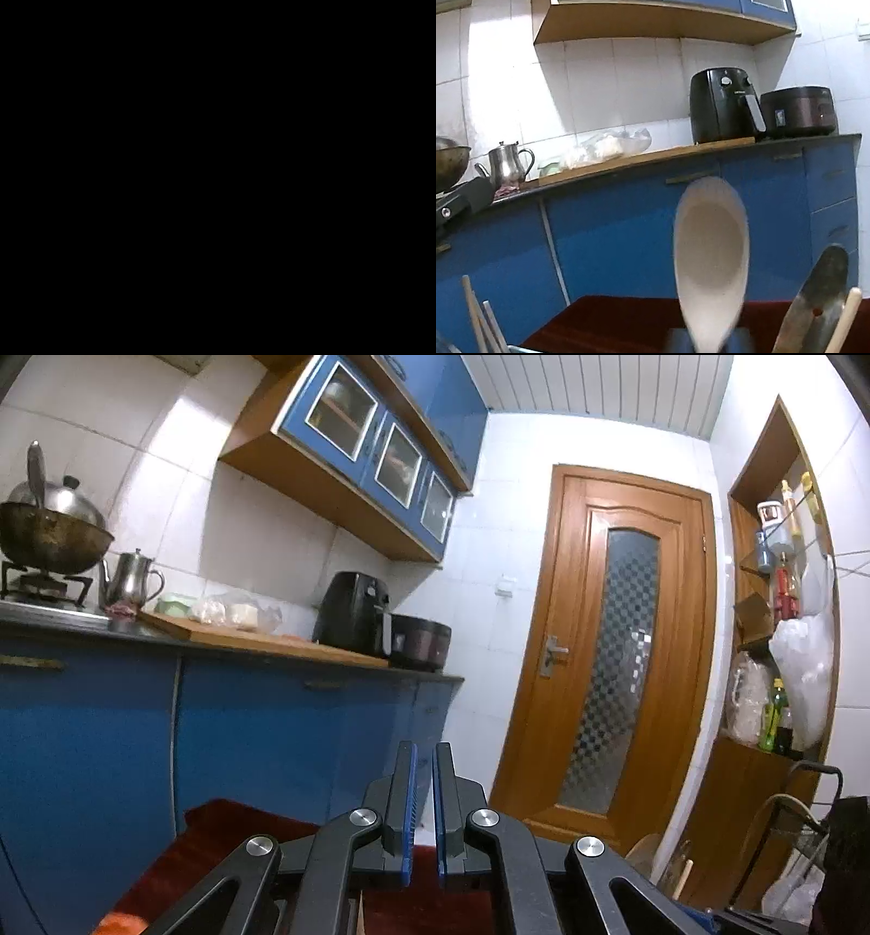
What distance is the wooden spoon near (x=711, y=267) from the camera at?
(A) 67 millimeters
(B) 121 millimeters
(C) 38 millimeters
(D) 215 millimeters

B

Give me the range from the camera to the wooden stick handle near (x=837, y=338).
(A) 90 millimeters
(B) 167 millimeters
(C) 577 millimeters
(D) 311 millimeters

A

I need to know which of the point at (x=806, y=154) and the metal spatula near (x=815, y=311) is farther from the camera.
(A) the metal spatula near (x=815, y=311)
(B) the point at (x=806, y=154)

B

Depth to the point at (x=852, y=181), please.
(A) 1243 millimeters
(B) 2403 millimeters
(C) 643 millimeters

A

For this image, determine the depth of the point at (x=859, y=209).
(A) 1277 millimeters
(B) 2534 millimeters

A

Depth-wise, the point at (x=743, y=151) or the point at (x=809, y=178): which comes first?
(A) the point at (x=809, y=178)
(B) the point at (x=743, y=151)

B

